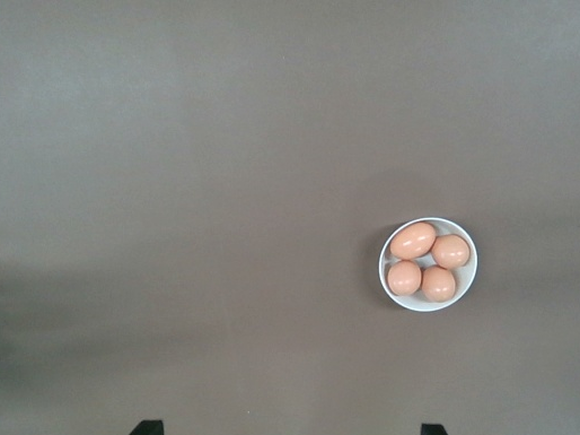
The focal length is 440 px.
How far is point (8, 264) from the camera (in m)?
0.583
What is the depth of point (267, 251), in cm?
57.4
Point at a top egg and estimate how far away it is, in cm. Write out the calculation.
Location: (413, 242)
Edge pixels: (391, 252), (435, 231)
Span in pixels = sqrt((435 - 391)**2 + (252 - 231)**2) = 49 px
Actual span ~ 5.8 cm
Depth = focal length * actual span / span in pixels = 440 * 5.8 / 49 = 52.1 cm
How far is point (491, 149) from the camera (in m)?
0.529
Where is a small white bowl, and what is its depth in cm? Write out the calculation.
Location: (415, 302)
Edge pixels: (379, 264), (476, 264)
Span in pixels = 476 - 379 = 97 px
Actual span ~ 11.7 cm
Depth = focal length * actual span / span in pixels = 440 * 11.7 / 97 = 53.1 cm
